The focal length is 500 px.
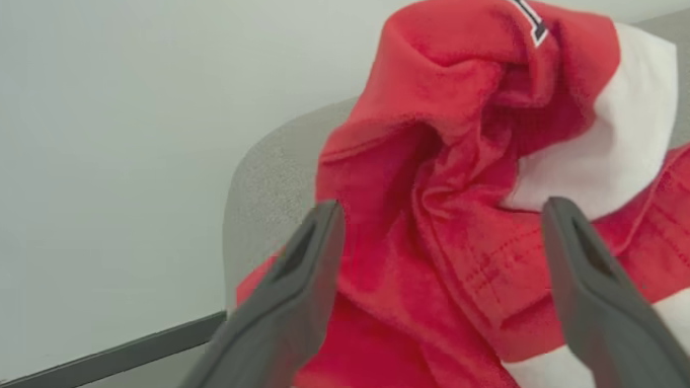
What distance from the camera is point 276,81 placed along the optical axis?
487 mm

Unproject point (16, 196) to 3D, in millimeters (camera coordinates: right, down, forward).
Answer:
(-309, 2, 519)

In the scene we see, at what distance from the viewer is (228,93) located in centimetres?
48.7

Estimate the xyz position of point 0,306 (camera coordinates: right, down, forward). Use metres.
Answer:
(-0.381, 0.126, 0.609)

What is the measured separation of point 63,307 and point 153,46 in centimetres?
35.6

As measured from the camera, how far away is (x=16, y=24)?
418 mm

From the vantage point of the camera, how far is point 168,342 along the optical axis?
2.147 feet

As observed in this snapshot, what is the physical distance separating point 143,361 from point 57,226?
0.200m

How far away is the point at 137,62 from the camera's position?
0.453 meters

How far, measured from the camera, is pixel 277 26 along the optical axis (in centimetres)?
45.2

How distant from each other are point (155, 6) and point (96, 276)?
1.081 ft

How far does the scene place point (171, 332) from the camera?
671 mm

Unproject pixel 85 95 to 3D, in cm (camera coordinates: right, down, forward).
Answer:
(-22.1, -8.5, 46.6)

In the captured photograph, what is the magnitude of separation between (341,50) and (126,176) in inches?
9.73

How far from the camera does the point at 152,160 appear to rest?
52.2 centimetres

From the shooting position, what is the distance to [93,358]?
0.668 meters
